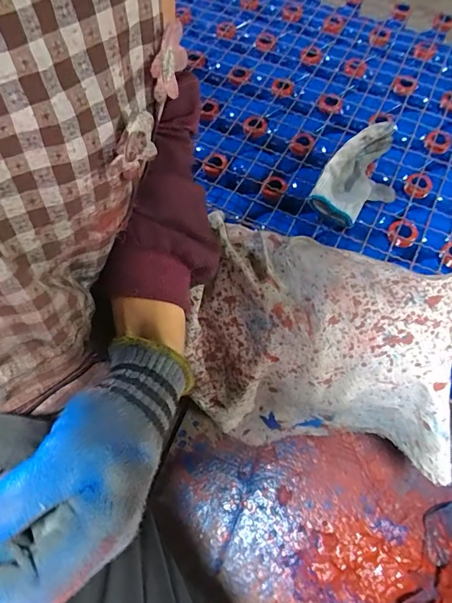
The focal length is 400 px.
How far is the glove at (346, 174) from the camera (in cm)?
61.0
